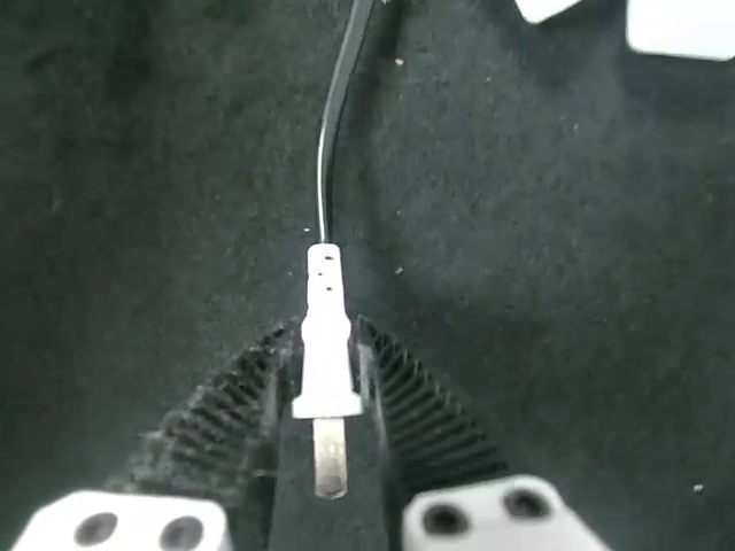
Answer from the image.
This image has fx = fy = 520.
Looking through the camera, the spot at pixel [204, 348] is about 15.0 centimetres away.
